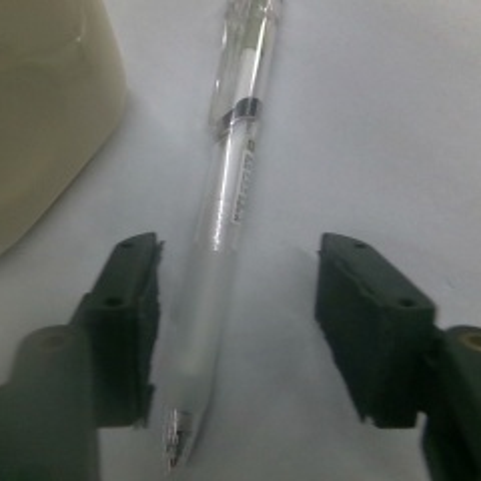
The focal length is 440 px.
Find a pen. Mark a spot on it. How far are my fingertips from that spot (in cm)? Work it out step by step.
Where the fingertips would meet: pixel (233, 273), depth ≈ 11.2 cm
Pen: pixel (233, 179), depth ≈ 12.2 cm
Forward = object depth - fingertip depth = 12.2 - 11.2 = 1.0 cm
Right of the fingertips ≈ 0.1 cm
Down from the fingertips ≈ -2.6 cm
Total distance = √(forward² + right² + down²) = √(1.0² + 0.1² + (-2.6)²) = 2.8 cm
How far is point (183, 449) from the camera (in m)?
0.107
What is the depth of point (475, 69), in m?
0.124
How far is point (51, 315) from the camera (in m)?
0.117
